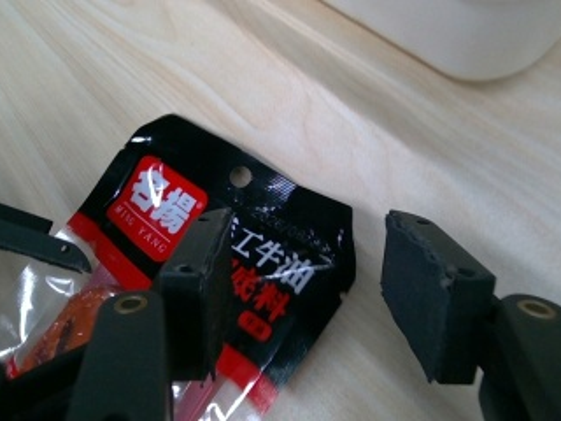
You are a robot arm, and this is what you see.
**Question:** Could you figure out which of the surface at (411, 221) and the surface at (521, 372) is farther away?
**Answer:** surface at (411, 221)

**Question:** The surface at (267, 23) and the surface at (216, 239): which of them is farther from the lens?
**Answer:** surface at (267, 23)

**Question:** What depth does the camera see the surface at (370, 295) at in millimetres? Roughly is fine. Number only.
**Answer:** 129

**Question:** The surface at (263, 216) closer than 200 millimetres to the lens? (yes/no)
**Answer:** yes

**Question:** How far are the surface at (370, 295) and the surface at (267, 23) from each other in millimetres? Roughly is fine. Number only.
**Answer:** 126

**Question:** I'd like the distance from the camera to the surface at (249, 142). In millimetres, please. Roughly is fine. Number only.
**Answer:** 157

